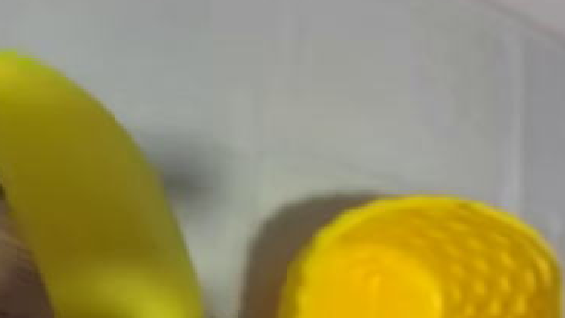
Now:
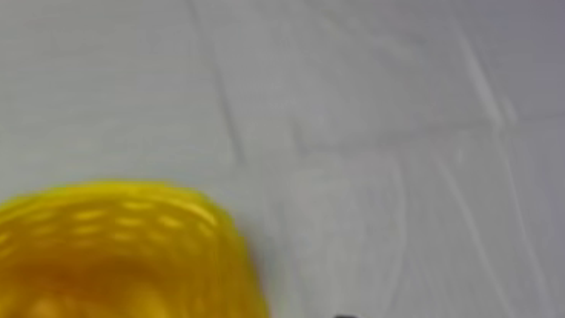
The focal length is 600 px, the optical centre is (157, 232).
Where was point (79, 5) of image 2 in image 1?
[438, 27]
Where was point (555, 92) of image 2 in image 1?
out of view
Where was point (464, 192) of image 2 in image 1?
out of view
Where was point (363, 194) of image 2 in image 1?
out of view
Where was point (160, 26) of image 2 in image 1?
[491, 80]
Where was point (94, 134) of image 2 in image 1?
[426, 146]
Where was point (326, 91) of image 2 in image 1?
out of view
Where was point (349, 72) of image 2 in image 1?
out of view
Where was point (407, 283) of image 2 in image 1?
out of view
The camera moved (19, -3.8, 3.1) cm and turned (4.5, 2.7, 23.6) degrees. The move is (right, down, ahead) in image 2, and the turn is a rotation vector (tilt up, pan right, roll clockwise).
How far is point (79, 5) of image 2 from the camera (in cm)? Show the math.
In image 1: (438, 27)
Lens distortion: too large to triangulate
Depth by eye ≈ 42.3 cm
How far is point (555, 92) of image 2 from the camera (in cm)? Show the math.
In image 1: out of view, so can't triangulate
Depth by eye ≈ 45.7 cm
